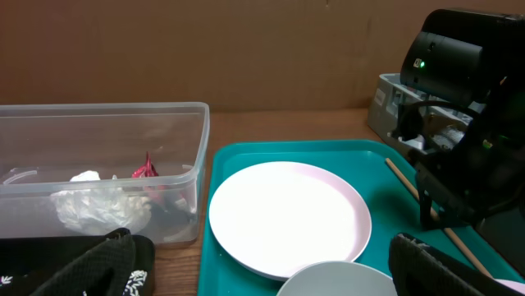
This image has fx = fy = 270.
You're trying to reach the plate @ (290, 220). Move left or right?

right

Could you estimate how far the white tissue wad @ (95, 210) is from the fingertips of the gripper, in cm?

~21.5cm

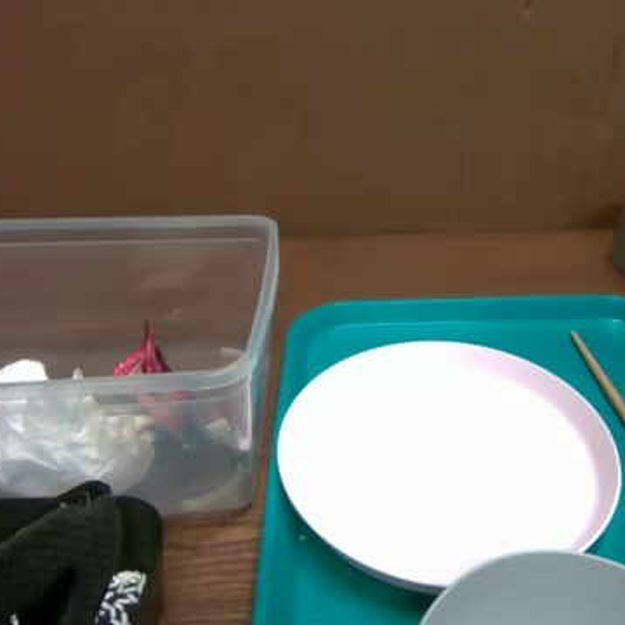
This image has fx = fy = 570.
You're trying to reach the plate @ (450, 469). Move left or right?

right

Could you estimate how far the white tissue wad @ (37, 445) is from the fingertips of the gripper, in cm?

~21.6cm

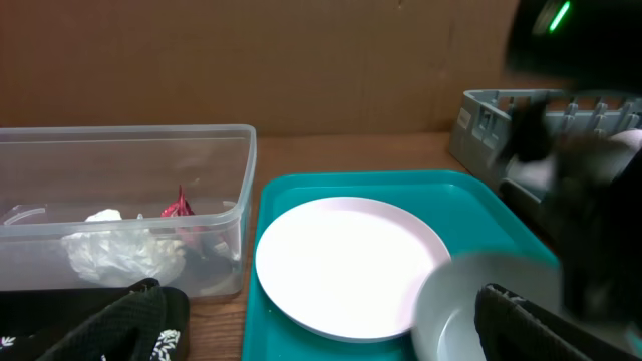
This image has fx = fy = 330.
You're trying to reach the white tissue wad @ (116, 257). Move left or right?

left

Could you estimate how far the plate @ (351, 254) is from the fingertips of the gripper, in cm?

~24.4cm

